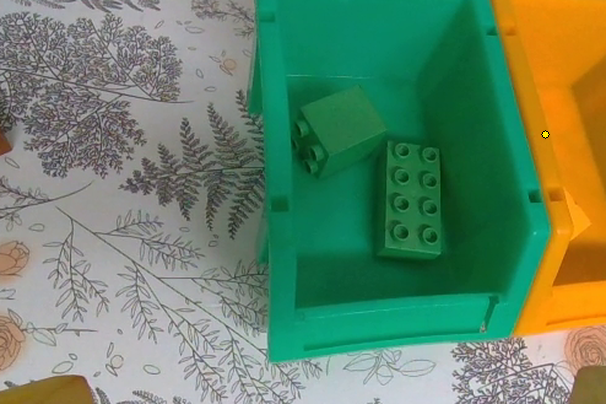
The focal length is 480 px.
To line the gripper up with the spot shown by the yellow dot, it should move 10.1 cm to the right and 1.1 cm up.
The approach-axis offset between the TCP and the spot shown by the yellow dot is 14.7 cm.
